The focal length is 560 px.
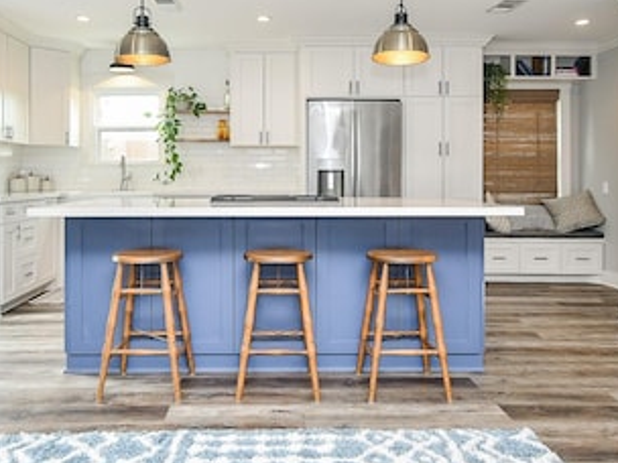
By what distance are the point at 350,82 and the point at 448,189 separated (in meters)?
1.42

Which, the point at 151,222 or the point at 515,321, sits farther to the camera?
the point at 515,321

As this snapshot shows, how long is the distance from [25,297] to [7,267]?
53 cm

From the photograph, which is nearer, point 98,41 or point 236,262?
point 236,262

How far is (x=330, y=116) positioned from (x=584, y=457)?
3.64 m

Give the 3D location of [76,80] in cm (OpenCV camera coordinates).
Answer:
(-245, -160, 562)

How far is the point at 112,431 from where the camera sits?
2.48 metres

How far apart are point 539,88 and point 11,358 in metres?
5.53

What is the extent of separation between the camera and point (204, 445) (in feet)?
7.72

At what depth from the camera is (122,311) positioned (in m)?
3.13

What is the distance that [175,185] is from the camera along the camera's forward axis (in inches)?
231

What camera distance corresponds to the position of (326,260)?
124 inches

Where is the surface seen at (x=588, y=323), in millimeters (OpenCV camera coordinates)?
(2055, 653, 4348)

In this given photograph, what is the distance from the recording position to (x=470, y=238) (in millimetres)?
3191

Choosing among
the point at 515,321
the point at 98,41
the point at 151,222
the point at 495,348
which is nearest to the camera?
the point at 151,222

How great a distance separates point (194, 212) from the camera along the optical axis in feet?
8.82

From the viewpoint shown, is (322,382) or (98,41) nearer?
(322,382)

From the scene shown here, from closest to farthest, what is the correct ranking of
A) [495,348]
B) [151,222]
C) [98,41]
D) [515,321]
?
[151,222]
[495,348]
[515,321]
[98,41]

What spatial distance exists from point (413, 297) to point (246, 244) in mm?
970

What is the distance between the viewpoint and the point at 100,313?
10.3 ft

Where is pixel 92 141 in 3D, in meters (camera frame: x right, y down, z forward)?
(-2.32, -0.98, 5.81)

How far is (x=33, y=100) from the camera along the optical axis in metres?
5.15

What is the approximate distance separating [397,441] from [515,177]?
451cm
